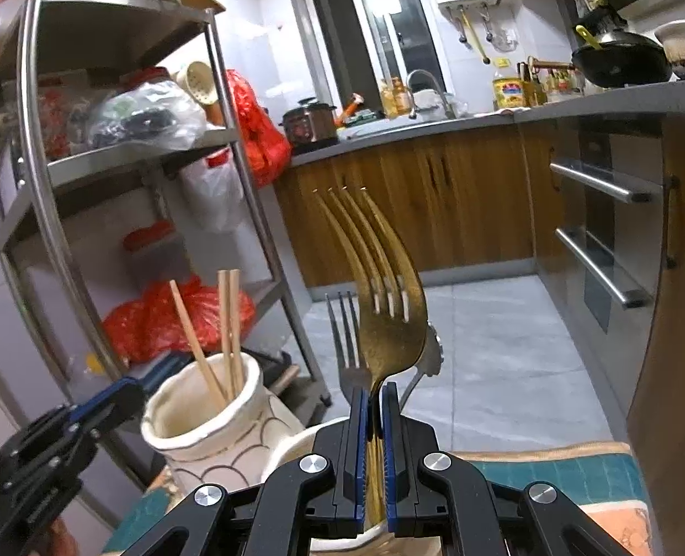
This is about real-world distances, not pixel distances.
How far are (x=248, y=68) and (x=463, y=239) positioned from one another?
1.470 m

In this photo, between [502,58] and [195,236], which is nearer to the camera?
[195,236]

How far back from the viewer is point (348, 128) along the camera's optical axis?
199.0 centimetres

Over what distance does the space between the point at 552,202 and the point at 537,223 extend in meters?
0.297

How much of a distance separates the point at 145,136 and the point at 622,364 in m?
1.086

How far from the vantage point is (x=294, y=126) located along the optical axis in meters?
1.611

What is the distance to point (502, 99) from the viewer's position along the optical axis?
1.438 m

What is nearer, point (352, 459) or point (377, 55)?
point (352, 459)

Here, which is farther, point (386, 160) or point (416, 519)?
point (386, 160)

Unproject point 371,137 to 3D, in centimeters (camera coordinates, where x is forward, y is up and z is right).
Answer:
(144.3, 64.0, 11.9)

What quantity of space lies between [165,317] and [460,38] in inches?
79.95

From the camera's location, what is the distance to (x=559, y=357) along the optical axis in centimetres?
94.8

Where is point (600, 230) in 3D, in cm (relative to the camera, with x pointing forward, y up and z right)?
(64.5, 13.4, 61.5)

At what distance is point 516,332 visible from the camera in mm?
1150

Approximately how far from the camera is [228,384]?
0.666 ft

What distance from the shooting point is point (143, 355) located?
0.558 m

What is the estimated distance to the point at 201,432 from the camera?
0.464ft

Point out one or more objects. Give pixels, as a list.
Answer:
- gold fork (388, 325)
